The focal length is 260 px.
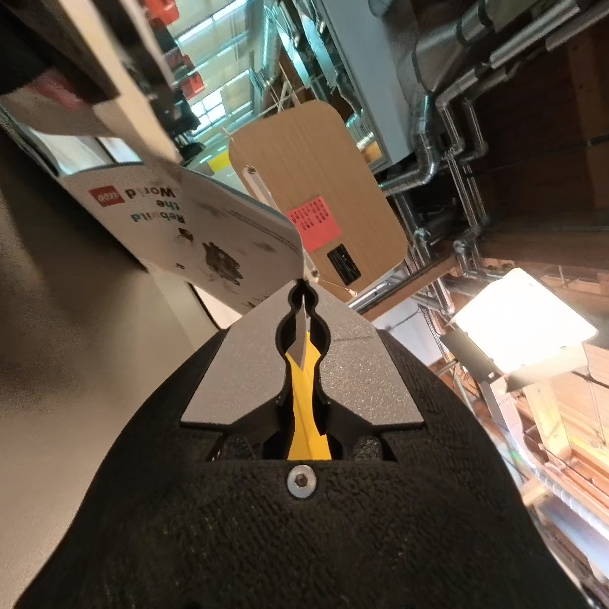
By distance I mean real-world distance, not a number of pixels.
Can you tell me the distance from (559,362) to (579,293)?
2414 mm

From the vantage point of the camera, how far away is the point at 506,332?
28.28 inches

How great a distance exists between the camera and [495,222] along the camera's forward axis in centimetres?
296.7

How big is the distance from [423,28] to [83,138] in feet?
11.80

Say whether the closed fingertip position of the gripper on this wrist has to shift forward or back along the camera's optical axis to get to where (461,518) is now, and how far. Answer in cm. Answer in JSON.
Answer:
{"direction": "back", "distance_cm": 10.8}

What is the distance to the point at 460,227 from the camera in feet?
10.78

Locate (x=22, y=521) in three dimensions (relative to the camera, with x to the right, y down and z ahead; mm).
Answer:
(-95, 73, 86)

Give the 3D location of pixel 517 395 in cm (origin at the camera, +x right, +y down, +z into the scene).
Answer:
(416.6, 178.4, 499.8)

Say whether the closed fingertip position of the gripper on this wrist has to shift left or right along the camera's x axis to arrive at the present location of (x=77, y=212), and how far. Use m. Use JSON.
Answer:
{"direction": "left", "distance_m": 0.191}

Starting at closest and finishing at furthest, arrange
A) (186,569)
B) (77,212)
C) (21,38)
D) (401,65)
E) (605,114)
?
(186,569)
(21,38)
(77,212)
(605,114)
(401,65)

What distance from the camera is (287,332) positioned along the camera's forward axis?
0.10m

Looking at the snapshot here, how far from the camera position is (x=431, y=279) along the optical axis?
3.12 m

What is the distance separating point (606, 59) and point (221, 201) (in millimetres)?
2878

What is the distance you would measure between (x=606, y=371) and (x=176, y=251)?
459.3 cm

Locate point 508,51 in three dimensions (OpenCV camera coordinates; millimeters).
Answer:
(1328, -1646, 1660)

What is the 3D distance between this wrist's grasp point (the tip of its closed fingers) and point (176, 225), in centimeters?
11.4

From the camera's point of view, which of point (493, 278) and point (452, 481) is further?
point (493, 278)

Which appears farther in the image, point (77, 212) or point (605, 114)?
point (605, 114)

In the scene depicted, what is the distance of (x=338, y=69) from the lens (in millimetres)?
3075

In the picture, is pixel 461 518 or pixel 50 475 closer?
pixel 461 518

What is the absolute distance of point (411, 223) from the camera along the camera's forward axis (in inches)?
138.83

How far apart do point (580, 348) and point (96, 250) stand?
0.87 metres

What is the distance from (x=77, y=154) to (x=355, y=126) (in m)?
4.18

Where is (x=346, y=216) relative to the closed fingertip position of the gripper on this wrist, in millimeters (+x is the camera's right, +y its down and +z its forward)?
(78, -150, 321)

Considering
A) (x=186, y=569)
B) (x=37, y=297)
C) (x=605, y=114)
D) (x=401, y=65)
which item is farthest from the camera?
(x=401, y=65)

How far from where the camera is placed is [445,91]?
2.16m

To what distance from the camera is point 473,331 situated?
0.81 meters
